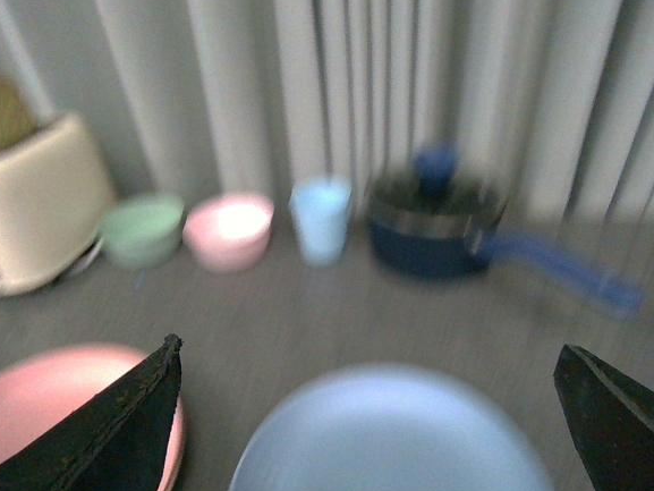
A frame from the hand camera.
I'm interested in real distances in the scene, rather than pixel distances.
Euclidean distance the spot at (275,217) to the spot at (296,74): 20 cm
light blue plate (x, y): (390,448)
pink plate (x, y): (33,409)
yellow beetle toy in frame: No
